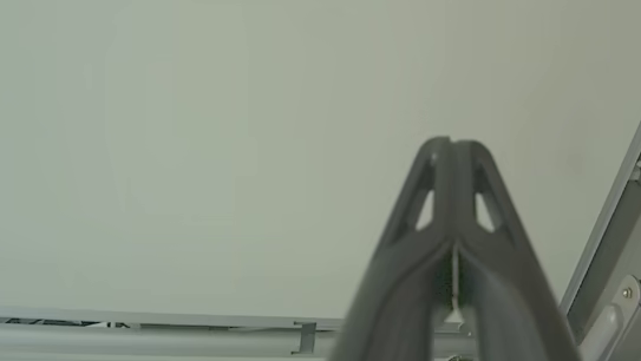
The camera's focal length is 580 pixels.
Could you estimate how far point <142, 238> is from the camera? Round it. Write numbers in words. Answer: eighty-four centimetres
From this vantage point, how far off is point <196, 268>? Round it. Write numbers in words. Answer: eighty-seven centimetres
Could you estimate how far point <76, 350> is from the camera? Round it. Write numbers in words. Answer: eighty-six centimetres
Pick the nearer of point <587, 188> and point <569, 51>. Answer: point <569, 51>
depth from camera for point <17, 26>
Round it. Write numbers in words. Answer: sixty-five centimetres
